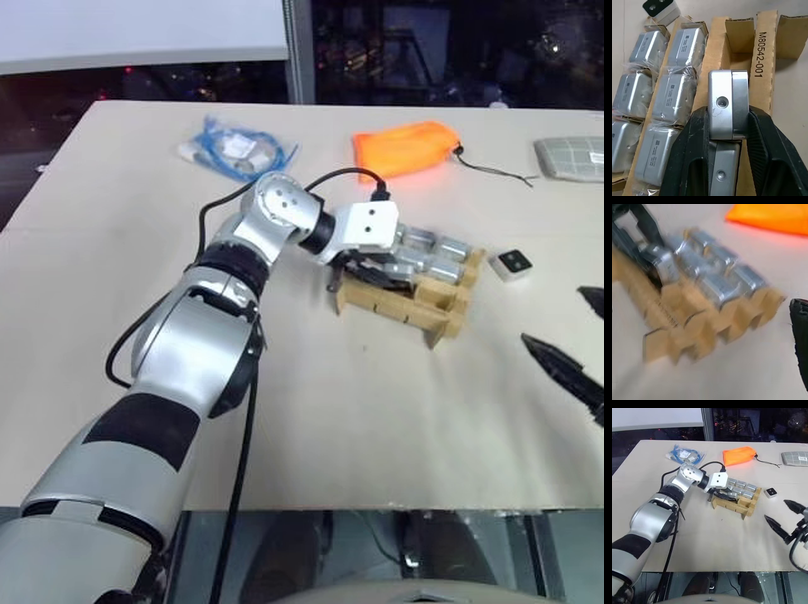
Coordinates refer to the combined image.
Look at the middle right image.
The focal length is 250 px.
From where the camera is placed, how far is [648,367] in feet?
0.803

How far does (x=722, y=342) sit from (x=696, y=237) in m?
0.157

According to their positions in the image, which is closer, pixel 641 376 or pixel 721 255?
pixel 641 376

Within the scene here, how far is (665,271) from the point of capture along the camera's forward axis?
0.269 meters

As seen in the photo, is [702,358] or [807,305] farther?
[702,358]

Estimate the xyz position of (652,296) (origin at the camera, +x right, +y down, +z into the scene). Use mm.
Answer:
(-63, -7, 273)

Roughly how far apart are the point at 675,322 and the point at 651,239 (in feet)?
0.376

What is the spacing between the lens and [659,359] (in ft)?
0.832

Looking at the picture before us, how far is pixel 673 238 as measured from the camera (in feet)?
1.120

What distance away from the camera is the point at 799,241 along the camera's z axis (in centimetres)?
48.6

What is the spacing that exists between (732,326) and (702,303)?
0.040 m

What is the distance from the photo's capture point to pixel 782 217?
0.467 m

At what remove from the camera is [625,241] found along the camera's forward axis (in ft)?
0.857

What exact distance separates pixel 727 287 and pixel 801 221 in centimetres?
26.8

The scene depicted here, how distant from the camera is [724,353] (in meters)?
0.273

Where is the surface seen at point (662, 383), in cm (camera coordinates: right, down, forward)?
(-4.5, 7.7, 23.5)

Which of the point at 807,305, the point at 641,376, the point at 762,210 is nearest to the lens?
the point at 807,305
